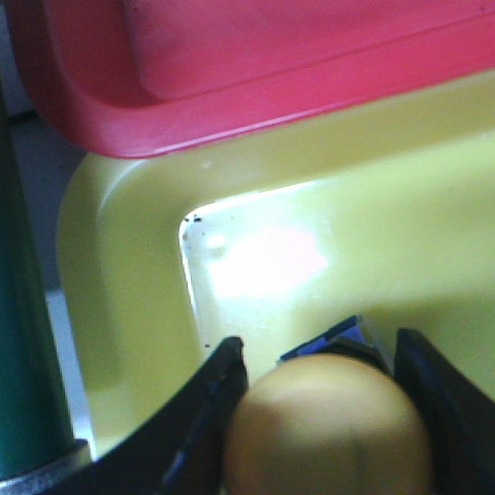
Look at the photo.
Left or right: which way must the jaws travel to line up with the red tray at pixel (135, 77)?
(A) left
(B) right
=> A
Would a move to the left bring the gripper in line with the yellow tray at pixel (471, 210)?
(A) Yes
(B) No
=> B
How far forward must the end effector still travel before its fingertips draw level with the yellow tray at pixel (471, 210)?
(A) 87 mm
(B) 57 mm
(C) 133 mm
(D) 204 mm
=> B
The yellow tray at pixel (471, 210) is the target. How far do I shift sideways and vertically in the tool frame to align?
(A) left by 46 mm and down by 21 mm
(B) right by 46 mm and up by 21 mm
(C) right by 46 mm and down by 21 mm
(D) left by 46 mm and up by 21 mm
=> B
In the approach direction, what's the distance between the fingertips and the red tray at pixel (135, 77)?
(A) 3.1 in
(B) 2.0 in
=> A
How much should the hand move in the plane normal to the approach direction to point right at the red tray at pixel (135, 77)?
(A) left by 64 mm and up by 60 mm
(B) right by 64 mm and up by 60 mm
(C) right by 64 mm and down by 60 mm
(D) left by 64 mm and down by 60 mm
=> A
